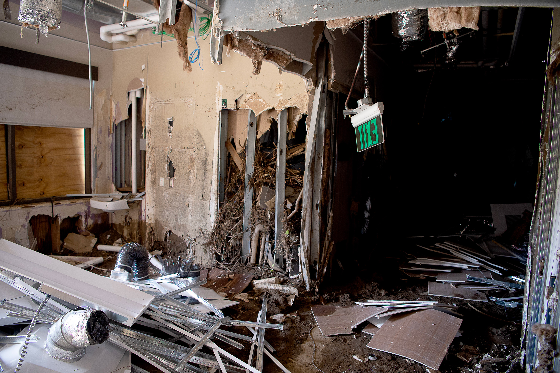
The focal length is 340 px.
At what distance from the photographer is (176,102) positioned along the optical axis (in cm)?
502

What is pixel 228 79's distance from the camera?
14.8 feet

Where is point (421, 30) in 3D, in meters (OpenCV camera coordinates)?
(1.36, -1.49, 3.21)

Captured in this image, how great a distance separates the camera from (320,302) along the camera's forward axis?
11.8ft

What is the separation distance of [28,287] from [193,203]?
254 cm

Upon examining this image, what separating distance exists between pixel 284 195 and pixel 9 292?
9.14 ft

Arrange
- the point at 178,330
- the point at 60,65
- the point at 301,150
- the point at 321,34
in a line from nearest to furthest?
the point at 178,330 < the point at 321,34 < the point at 301,150 < the point at 60,65

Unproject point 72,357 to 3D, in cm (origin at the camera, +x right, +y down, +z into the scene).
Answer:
(-124, 102, 200)

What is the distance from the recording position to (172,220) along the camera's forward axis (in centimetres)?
519

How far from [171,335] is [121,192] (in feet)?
12.7

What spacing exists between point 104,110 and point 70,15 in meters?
1.46

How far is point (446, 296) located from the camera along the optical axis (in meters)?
3.63

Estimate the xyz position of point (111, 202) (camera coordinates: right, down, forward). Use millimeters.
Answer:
(-2562, 249, 5105)

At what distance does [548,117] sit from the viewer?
2180 mm

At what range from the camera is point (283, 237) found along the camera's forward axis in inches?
161

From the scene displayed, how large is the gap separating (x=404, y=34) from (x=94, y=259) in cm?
500

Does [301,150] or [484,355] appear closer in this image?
[484,355]

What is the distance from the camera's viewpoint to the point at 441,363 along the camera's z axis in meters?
2.48

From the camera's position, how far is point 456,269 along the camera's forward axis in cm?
424

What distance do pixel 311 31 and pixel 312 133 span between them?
1.00 meters

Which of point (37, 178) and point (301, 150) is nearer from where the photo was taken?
point (301, 150)

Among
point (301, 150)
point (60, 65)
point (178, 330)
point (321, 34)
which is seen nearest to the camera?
point (178, 330)
